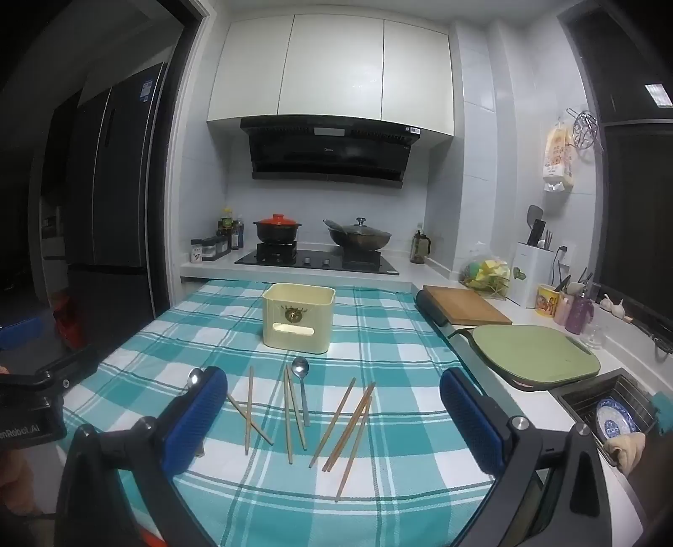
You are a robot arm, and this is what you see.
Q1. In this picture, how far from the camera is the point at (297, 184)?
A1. 145.4 cm

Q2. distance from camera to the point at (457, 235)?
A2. 106.0 cm

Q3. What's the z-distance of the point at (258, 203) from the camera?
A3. 148.9 cm

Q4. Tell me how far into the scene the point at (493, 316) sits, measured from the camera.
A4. 66.2 cm

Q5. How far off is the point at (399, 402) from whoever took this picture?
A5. 43.9 cm

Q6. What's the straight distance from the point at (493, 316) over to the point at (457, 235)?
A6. 52.3 cm

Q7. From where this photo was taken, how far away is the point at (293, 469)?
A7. 28.6 cm

